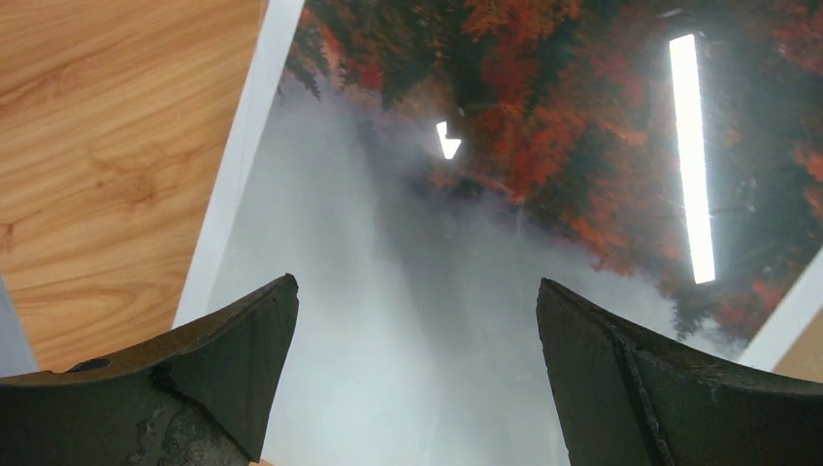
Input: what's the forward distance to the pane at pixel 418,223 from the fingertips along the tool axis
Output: 58 millimetres
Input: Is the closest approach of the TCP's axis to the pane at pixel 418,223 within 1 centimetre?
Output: no
